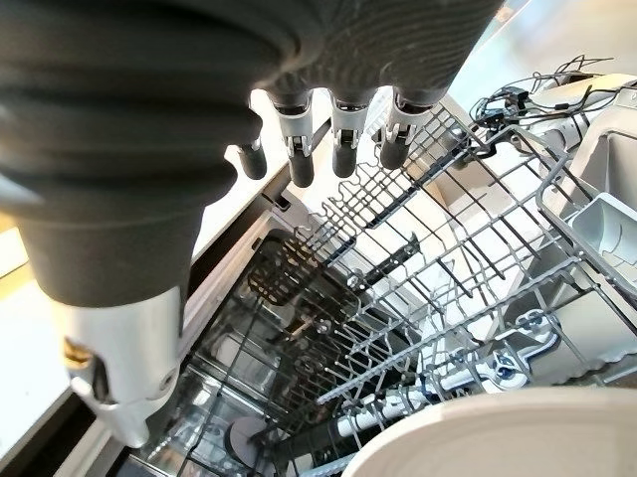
1. Depth estimate for pixel x=423, y=117, please.
0.141 meters
2. What's the camera depth reading for pixel x=500, y=352?
0.270 meters
3. Can you tell how far pixel x=25, y=206 is from the camera?
0.048 meters
4. For this image, determine the depth of pixel x=127, y=380.
0.073 meters
5. Depth of pixel x=154, y=253 from the viewer?
0.060 meters
6. distance from camera to pixel x=54, y=210?
0.048 meters
